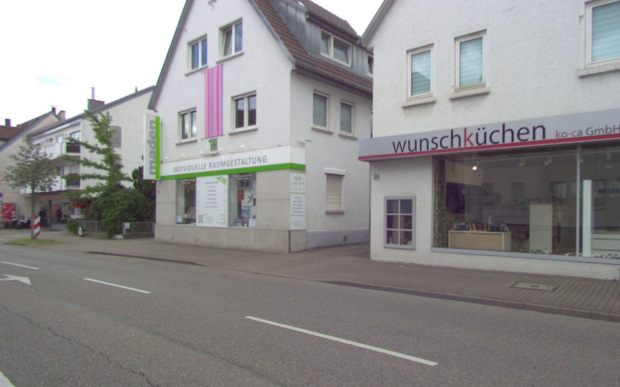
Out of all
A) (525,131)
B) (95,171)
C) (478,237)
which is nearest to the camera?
(525,131)

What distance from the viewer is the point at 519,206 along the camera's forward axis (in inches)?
519

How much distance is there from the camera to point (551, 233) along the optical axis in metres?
11.5

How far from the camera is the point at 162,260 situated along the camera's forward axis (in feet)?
48.2

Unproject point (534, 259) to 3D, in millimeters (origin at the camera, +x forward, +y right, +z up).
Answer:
(9430, 5264, -1508)

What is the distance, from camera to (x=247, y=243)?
54.2 feet

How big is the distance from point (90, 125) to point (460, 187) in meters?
32.3

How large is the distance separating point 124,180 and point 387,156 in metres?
27.3

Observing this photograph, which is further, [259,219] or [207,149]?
[207,149]

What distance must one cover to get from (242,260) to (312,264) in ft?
8.79

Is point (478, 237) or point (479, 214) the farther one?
point (479, 214)

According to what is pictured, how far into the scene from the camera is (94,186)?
3621 centimetres

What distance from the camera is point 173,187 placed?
20537 mm

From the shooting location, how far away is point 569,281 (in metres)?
8.33

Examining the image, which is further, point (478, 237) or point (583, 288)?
point (478, 237)

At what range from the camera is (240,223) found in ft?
57.3

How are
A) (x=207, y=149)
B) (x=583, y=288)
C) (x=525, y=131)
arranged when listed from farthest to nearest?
(x=207, y=149) > (x=525, y=131) > (x=583, y=288)

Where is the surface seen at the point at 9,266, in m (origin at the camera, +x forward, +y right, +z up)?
(13.04, -8.94, -2.12)

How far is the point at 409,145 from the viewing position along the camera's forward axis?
1129cm

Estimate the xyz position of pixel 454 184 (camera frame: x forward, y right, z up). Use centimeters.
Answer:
(1468, 519, 30)

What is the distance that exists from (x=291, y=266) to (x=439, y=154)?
5.18m

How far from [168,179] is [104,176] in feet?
62.7

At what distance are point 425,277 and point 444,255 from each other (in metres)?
1.68
